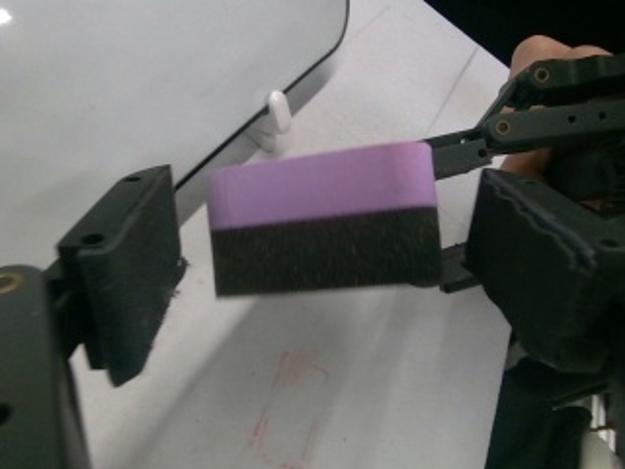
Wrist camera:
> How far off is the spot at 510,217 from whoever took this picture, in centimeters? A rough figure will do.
9 centimeters.
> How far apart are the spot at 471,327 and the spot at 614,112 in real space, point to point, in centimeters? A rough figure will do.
14 centimeters.
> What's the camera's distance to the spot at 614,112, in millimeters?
154 millimeters.
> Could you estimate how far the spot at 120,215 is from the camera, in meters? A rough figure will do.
0.08 meters.
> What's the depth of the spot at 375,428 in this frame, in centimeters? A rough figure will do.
19 centimeters.
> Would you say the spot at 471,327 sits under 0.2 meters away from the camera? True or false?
False.
